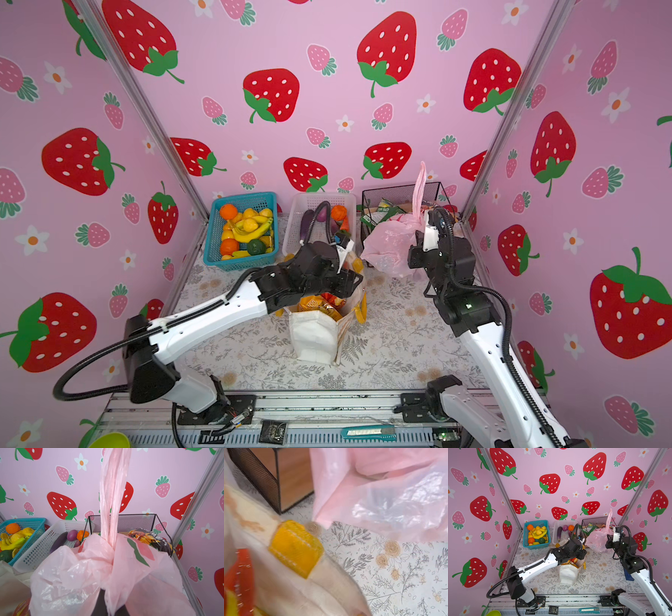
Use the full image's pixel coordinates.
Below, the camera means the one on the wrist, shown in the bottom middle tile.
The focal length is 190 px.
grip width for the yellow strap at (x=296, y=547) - 4.1 centimetres
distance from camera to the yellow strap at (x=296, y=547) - 15.4 centimetres
